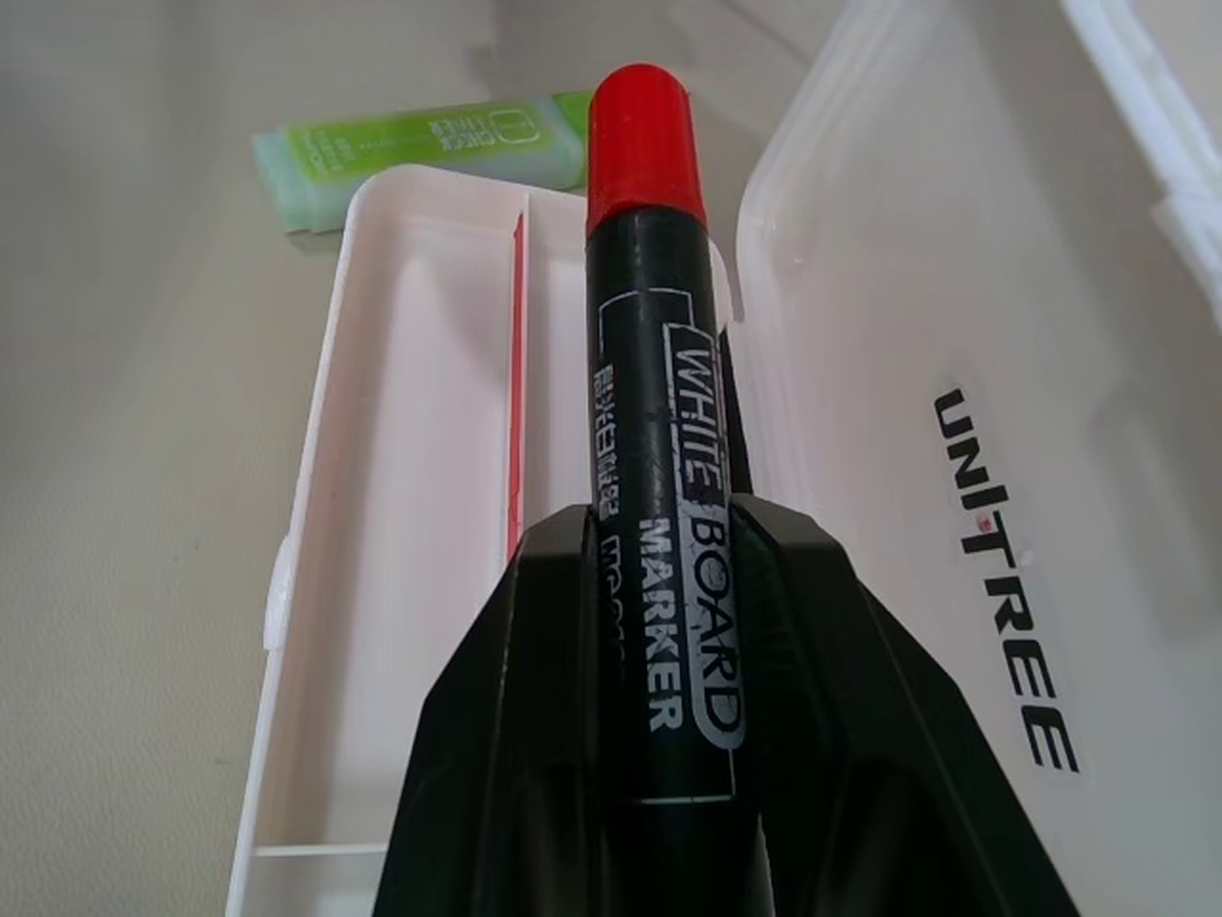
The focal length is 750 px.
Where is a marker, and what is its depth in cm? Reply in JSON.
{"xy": [676, 801], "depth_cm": 7.3}
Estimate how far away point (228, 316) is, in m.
0.16
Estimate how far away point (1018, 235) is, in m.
0.10
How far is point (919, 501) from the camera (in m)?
0.12
